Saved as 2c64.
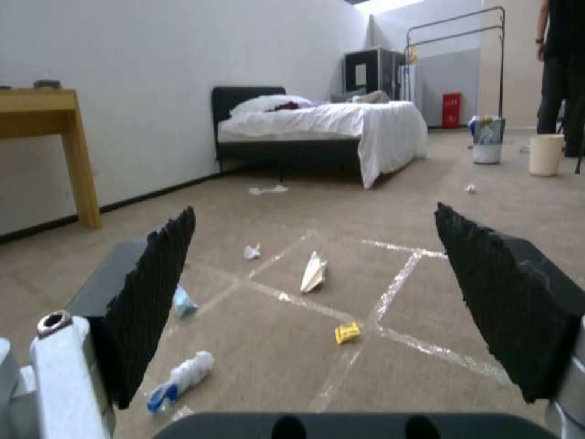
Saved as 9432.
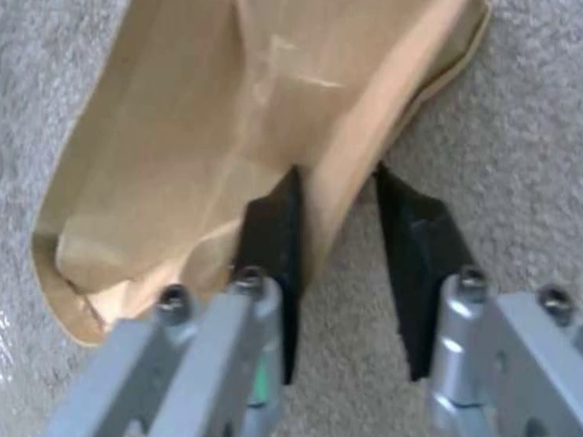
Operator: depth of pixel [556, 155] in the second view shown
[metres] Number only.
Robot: 0.12
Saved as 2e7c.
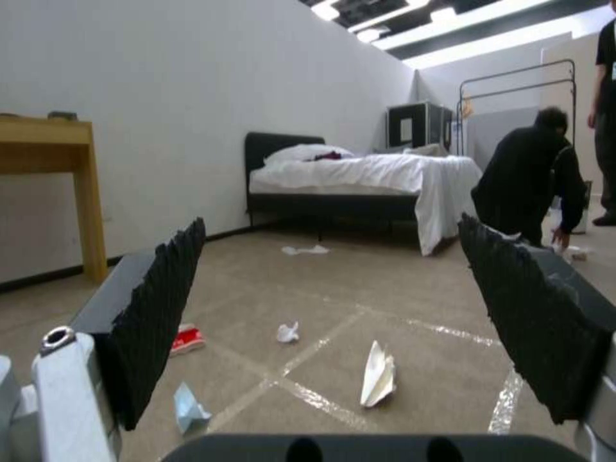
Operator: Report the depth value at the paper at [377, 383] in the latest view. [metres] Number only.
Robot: 0.91
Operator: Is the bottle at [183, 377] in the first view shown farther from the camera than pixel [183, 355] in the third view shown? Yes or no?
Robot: no
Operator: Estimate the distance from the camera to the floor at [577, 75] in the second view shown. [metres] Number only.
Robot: 0.12
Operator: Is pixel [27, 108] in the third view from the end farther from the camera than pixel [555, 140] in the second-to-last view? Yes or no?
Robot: yes
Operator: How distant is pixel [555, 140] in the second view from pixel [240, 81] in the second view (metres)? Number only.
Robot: 0.11
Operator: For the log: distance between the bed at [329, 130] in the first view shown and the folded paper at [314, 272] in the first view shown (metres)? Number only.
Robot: 1.66
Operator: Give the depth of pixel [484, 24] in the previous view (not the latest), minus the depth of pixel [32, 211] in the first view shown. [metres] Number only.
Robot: -2.20
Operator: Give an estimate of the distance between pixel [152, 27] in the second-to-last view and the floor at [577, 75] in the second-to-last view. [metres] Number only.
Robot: 0.15
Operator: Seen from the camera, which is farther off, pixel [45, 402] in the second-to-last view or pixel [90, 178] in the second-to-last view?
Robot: pixel [45, 402] in the second-to-last view
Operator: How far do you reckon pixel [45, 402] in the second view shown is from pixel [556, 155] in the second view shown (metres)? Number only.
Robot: 0.26
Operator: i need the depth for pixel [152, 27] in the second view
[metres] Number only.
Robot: 0.15
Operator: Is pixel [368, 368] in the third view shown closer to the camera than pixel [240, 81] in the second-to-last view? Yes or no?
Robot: no
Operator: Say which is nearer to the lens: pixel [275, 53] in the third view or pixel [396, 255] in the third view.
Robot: pixel [396, 255] in the third view
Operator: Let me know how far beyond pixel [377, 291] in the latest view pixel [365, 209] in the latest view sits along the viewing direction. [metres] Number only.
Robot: 0.94
